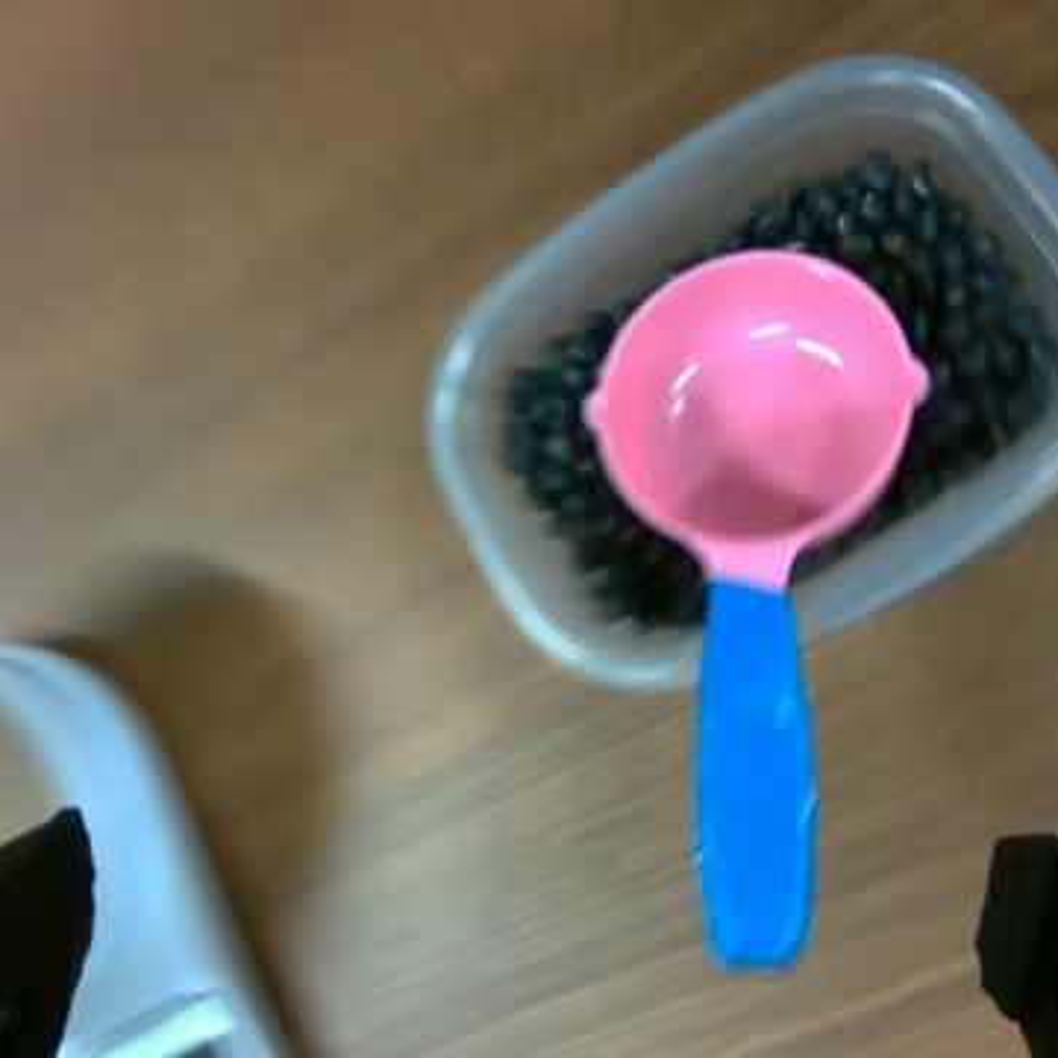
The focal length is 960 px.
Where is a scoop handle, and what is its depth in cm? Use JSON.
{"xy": [753, 700], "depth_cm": 21.1}
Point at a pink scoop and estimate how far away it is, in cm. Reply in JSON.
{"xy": [759, 392], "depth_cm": 25.1}
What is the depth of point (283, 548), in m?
0.353
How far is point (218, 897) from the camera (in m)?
0.342
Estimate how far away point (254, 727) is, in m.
0.350
